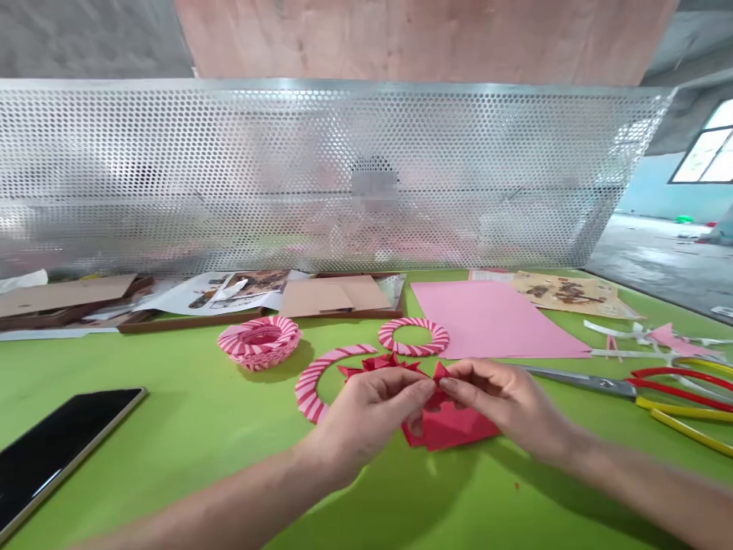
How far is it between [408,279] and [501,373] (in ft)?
1.392

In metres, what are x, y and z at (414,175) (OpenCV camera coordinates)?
(0.207, -0.572, 1.021)

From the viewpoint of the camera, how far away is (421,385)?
7.56 inches

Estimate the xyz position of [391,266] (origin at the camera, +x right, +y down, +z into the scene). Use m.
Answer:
(0.076, -0.034, 0.723)

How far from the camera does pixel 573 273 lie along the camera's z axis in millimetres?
602

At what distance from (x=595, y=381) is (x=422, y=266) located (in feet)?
1.629

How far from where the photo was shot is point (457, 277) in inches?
23.89

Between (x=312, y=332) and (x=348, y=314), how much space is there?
0.075 metres

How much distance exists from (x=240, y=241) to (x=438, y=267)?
72.8cm

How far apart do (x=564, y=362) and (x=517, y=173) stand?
1.048 meters

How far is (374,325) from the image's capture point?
0.425 m

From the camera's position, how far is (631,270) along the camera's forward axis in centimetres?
236.2

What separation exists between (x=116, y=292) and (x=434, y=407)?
0.665 metres

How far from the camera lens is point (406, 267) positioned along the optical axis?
711 millimetres

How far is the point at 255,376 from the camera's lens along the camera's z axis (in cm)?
32.0

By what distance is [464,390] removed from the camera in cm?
18.9

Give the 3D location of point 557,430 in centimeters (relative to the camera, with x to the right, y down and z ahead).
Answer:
(13.1, 14.2, 15.9)

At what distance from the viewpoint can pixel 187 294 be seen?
1.790 ft
